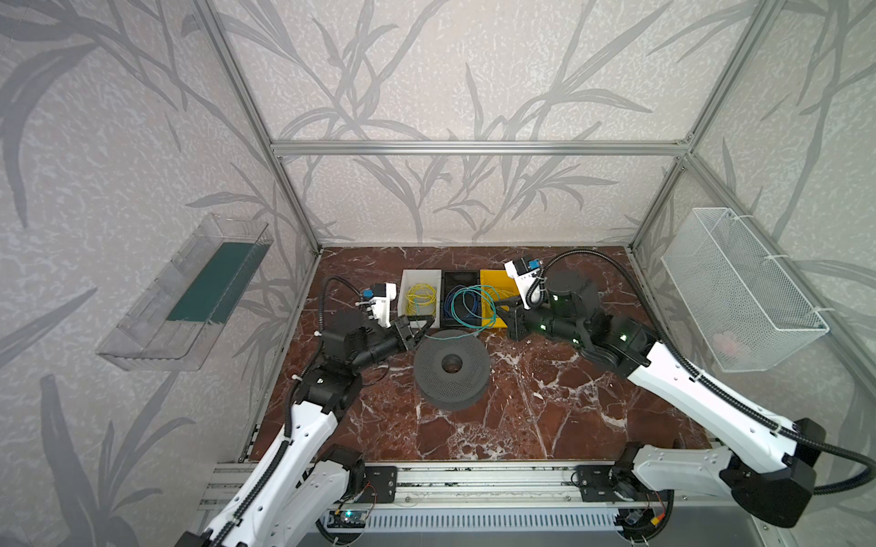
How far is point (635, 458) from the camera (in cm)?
64.9
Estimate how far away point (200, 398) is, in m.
0.743
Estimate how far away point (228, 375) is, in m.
0.825
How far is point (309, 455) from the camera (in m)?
0.488
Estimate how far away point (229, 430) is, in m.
0.827
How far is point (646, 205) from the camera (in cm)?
115.7
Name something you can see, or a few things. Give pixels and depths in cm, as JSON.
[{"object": "grey perforated spool", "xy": [452, 368], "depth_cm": 92.7}]
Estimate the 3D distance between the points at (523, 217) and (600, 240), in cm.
32.7
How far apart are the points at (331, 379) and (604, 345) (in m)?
0.427
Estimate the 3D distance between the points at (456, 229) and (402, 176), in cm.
28.5
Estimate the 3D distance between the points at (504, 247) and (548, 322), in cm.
69.6
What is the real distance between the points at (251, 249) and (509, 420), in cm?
72.0
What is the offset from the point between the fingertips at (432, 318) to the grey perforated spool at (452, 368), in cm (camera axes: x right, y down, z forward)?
3.7, 16.5, 21.2
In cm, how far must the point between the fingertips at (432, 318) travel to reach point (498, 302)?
15.0
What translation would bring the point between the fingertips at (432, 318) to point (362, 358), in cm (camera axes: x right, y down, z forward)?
-11.4, 5.6, -11.7
